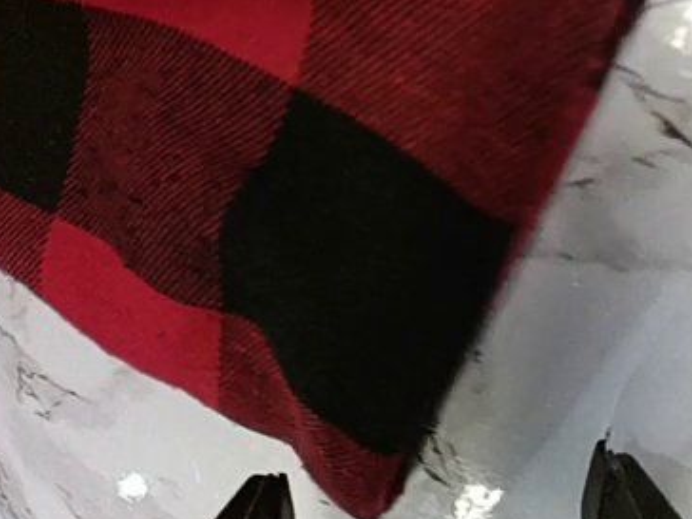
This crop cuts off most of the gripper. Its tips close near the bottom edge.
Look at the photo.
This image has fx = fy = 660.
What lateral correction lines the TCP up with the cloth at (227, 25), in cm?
Something like 3 centimetres left.
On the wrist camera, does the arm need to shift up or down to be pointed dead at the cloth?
Go up to aim at the cloth.
